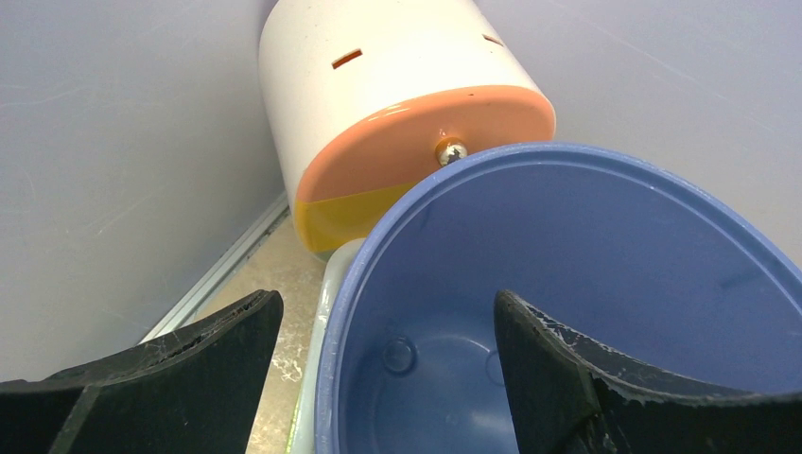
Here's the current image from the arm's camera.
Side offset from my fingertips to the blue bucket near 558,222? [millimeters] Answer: Right by 100 millimetres
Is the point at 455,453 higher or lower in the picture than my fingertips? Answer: Lower
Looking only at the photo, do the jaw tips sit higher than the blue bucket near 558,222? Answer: No
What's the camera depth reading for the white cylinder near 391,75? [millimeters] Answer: 263 millimetres
